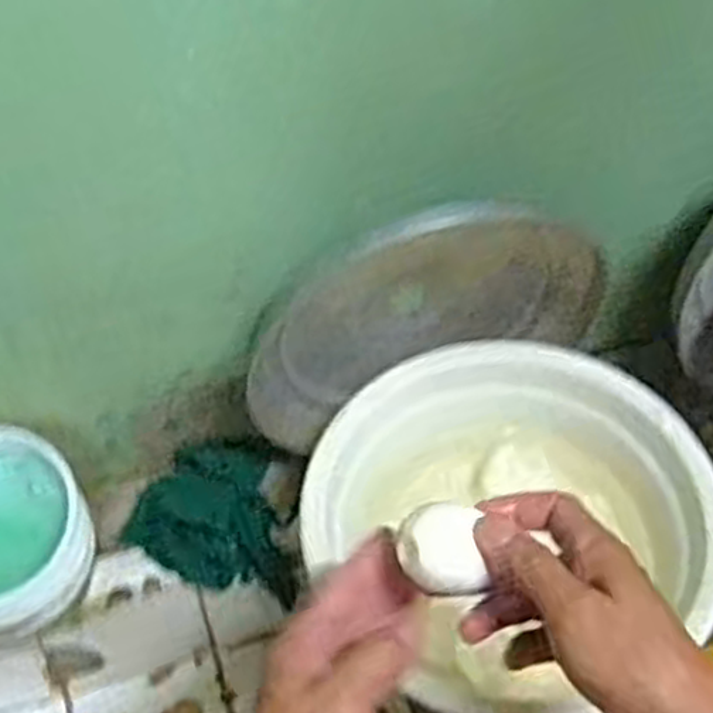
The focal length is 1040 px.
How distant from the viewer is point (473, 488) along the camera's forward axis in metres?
0.719

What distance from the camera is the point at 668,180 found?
2.150ft

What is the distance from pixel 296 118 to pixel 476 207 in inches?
4.90

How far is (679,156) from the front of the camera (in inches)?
25.62

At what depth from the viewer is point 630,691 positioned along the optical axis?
416 mm

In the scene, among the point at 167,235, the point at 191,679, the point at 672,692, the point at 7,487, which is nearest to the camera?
the point at 672,692

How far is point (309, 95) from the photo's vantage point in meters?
0.540

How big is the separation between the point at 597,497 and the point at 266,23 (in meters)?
0.381

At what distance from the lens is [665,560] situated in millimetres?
673

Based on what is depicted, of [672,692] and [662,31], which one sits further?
[662,31]

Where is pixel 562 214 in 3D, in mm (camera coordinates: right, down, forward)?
(125, -86, 638)

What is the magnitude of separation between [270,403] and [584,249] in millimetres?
221

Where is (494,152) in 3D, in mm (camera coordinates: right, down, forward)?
(78, -115, 596)

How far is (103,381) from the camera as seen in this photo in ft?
2.160

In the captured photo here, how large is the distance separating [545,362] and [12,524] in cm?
34.7

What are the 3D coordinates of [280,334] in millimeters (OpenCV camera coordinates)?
(-47, -13, 650)

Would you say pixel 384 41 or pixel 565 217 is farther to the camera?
pixel 565 217

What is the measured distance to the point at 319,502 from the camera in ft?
2.073

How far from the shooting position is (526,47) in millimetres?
560

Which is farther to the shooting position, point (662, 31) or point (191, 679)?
point (191, 679)

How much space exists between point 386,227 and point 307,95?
0.328ft

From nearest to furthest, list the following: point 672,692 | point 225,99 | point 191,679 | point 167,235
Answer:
point 672,692, point 225,99, point 167,235, point 191,679

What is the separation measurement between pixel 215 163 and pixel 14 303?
0.464ft
